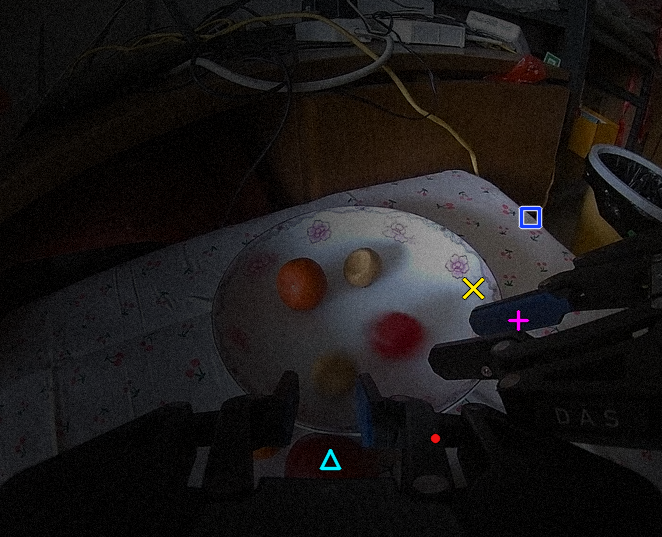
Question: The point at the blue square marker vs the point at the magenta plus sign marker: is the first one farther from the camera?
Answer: Yes

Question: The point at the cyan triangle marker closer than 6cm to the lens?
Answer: No

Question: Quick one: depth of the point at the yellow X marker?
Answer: ~22.2cm

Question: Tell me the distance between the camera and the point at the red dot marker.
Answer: ~7.7cm

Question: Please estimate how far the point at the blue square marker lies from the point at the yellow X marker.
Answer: ~15.3cm

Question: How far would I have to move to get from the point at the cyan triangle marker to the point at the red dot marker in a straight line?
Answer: ~7.7cm

